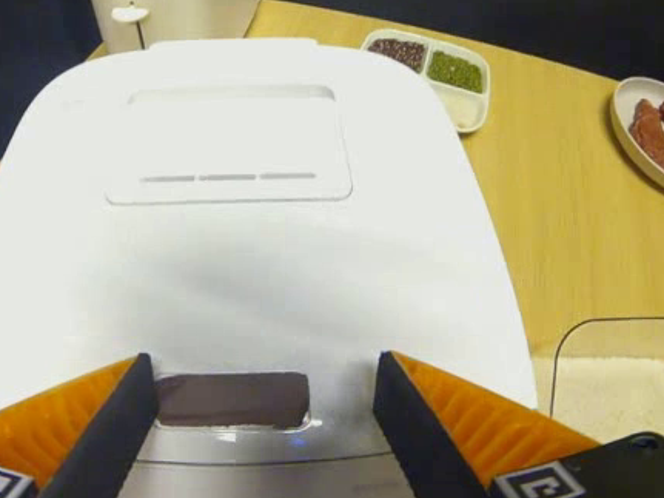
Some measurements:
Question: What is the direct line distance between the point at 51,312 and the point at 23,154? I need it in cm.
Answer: 9.0 cm

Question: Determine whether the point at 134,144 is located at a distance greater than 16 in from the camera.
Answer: No

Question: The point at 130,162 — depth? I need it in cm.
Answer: 19.6 cm

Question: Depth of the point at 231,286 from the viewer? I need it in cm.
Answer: 17.7 cm

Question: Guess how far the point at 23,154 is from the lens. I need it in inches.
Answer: 7.5 in

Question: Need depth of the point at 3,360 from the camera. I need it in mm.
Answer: 149 mm

